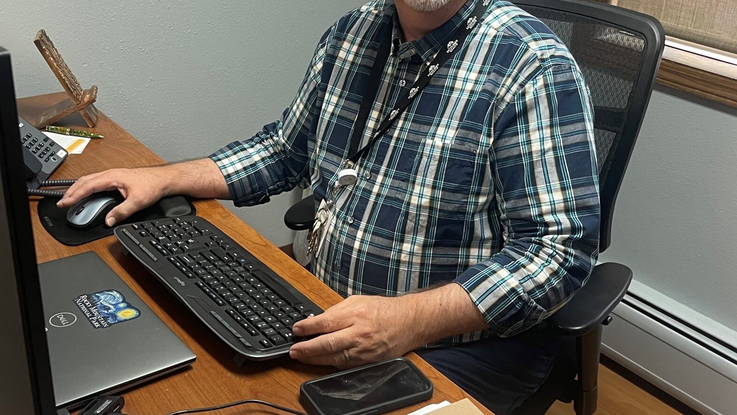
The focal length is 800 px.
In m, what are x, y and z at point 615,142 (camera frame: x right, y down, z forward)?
(0.41, -0.11, 1.39)

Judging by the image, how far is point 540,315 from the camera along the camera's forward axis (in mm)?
1226

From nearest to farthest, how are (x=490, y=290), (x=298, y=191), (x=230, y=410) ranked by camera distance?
(x=230, y=410) → (x=490, y=290) → (x=298, y=191)

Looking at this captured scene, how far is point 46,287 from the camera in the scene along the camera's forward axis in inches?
43.6

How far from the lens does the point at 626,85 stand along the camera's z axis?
1.38 meters

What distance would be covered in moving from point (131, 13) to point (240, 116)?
1.58 feet

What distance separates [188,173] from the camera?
4.75 ft

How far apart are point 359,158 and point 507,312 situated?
39cm

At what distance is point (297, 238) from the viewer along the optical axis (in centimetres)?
186

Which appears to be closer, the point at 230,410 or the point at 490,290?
the point at 230,410

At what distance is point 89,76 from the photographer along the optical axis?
81.6 inches

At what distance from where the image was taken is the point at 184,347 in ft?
3.32

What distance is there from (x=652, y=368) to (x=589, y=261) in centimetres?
107

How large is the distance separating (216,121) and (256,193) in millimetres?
873

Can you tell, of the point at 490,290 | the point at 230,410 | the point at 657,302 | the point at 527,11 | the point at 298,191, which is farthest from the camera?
the point at 298,191

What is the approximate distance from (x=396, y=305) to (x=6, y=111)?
732mm

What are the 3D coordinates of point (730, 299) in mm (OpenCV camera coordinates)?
(876, 221, 2050)

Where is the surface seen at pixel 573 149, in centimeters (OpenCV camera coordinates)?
(31, -9, 124)

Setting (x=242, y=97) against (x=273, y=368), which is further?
(x=242, y=97)

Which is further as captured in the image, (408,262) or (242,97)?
(242,97)

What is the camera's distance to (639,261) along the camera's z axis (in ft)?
7.33

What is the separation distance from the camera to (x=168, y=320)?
110cm

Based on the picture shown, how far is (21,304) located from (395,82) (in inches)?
40.6
